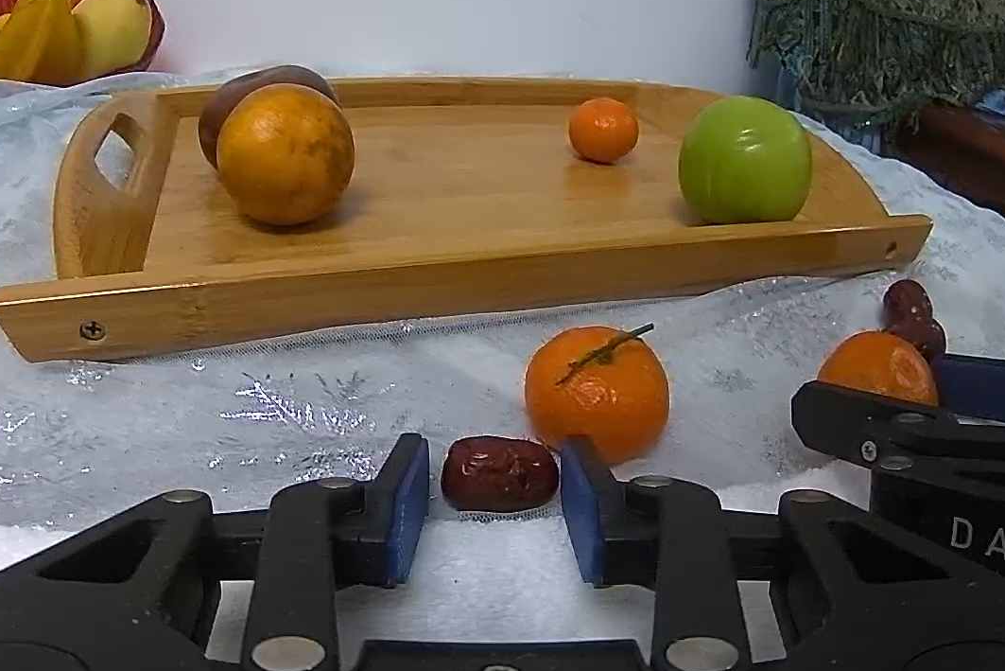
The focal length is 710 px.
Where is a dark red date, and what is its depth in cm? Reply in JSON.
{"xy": [490, 470], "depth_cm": 15.1}
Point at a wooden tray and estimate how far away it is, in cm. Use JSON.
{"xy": [468, 205], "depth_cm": 30.3}
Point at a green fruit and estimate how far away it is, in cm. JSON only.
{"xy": [747, 154], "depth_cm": 26.8}
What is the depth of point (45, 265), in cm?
23.6
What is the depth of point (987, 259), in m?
0.351
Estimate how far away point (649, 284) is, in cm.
24.9
